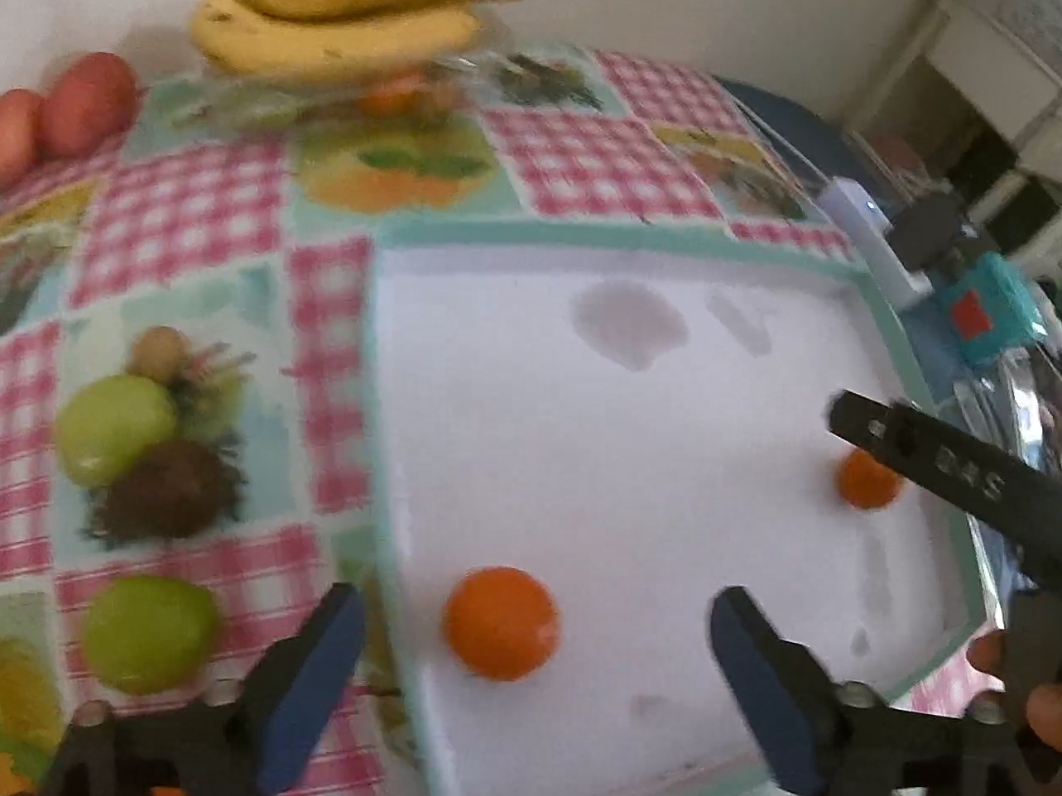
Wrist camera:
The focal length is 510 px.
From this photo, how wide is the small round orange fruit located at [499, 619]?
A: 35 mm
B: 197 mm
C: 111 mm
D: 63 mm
A
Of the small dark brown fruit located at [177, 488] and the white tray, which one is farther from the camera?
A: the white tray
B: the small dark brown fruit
A
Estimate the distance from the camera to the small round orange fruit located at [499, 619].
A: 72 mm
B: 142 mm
B
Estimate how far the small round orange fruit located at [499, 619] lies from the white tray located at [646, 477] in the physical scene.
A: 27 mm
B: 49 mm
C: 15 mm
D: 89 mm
D
